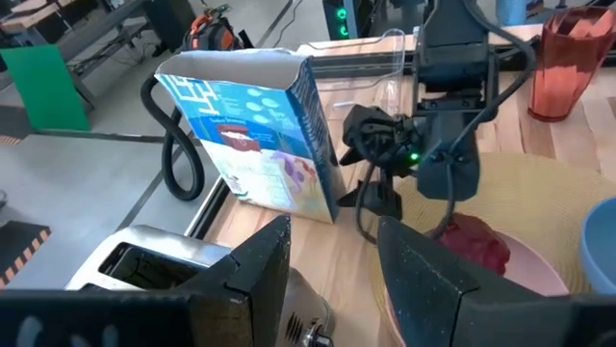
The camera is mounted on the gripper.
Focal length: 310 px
The lateral correction needed for the blue cereal box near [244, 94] is to the left.
The distance from the fingertips to the red fruit is 30.6 centimetres.
The blue cereal box lies ahead of the gripper tips, along the gripper axis, by 27.1 centimetres.
The hand-frame displacement from the fingertips to the pink plate near [531, 273] is 25.4 centimetres right, 18.0 centimetres down and 21.2 centimetres forward.
